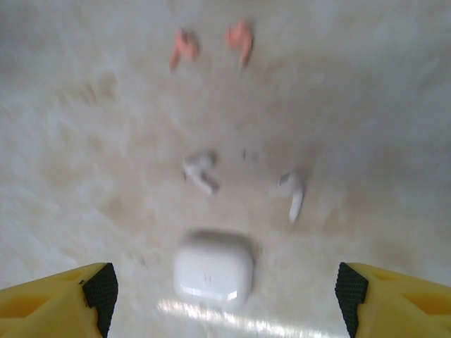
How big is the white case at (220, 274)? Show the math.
Actual size ≈ 5.8 cm
Edge pixels: (174, 267), (252, 280)
Apparent size = √((252 - 174)² + (280 - 267)²) = 79 px
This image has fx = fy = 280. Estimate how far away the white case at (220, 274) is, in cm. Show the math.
Depth = focal length × actual size / apparent size = 280 × 5.8 / 79 = 20.6 cm
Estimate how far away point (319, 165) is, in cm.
19.3
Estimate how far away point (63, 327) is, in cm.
6.5
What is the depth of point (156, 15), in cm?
25.1
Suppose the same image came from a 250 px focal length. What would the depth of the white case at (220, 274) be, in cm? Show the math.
Depth = focal length × actual size / apparent size = 250 × 5.8 / 79 = 18.4 cm
